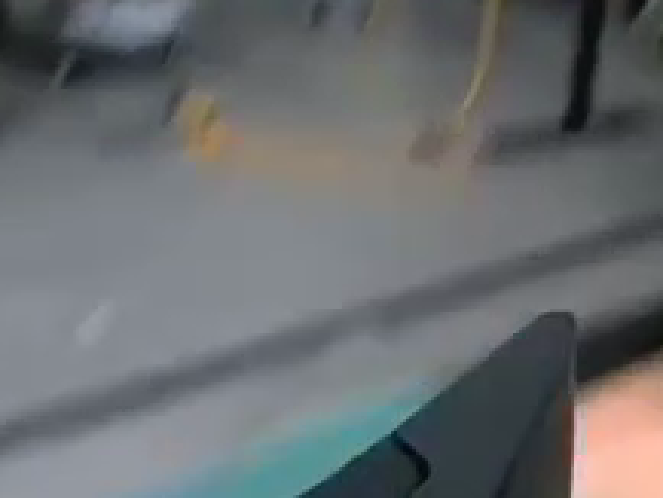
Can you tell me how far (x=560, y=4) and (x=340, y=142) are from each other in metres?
1.737

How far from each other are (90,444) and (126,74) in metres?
1.844

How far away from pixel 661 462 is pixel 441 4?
13.508 feet

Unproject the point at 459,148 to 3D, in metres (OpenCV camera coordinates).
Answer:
(0.367, -0.288, 2.839)

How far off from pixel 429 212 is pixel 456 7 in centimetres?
207.0

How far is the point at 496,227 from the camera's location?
7.783ft

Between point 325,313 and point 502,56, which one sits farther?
point 502,56

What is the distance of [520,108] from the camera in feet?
10.370

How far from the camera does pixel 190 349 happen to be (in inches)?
75.35

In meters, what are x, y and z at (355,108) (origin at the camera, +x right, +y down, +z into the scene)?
(0.082, -0.431, 3.097)

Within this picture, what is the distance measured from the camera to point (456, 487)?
6.7 centimetres

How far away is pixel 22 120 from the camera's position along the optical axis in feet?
9.554

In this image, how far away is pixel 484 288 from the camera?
210.8cm

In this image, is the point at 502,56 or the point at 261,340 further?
the point at 502,56

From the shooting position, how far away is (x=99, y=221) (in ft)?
7.785

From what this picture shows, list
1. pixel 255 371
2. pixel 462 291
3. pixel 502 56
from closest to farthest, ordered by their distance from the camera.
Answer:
pixel 255 371
pixel 462 291
pixel 502 56

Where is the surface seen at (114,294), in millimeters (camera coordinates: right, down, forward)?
(-397, 84, 2083)

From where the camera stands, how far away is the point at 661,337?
0.428 metres

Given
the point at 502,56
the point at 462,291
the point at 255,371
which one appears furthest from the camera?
the point at 502,56

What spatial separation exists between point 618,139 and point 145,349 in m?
1.648

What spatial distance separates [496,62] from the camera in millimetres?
3606

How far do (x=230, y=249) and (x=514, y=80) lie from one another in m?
1.551
